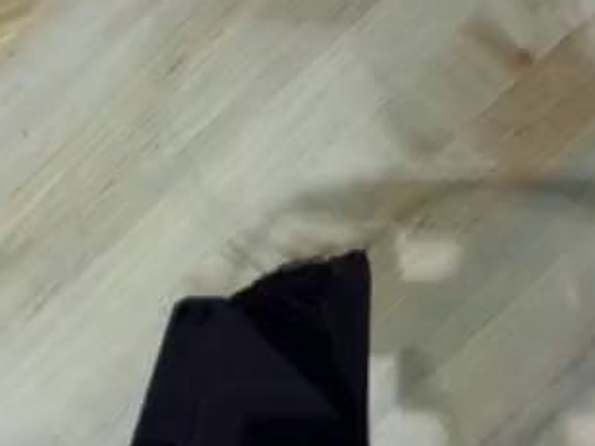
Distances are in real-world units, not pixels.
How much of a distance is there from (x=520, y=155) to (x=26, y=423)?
33.1 centimetres

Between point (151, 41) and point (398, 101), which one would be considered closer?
point (398, 101)

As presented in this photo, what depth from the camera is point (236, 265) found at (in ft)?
1.376

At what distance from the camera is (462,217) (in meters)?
0.399

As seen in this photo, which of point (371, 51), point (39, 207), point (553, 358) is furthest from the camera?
point (39, 207)

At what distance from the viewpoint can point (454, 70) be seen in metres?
0.404

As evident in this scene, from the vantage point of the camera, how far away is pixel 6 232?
0.445m

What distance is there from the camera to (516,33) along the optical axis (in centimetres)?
39.9

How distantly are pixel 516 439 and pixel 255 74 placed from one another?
0.260m

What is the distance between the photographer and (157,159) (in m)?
0.432

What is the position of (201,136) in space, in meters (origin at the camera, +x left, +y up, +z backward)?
(0.056, 0.052, -0.428)

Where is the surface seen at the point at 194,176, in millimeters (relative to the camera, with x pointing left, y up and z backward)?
(60, 28, -427)

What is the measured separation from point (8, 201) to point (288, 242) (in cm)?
17.3

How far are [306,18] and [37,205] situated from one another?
19.7 cm

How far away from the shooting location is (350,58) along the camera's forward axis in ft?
1.362

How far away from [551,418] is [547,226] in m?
0.108

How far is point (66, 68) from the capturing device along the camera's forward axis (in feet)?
1.458

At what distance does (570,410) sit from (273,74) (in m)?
0.259

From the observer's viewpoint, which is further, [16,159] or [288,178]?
[16,159]

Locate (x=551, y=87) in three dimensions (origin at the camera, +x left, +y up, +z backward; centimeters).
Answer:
(-14.7, 7.8, -39.4)

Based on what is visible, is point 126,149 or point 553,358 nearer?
point 553,358

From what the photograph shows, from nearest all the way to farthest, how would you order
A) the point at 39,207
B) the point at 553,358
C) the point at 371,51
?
the point at 553,358
the point at 371,51
the point at 39,207

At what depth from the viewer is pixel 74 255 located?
1.433 feet
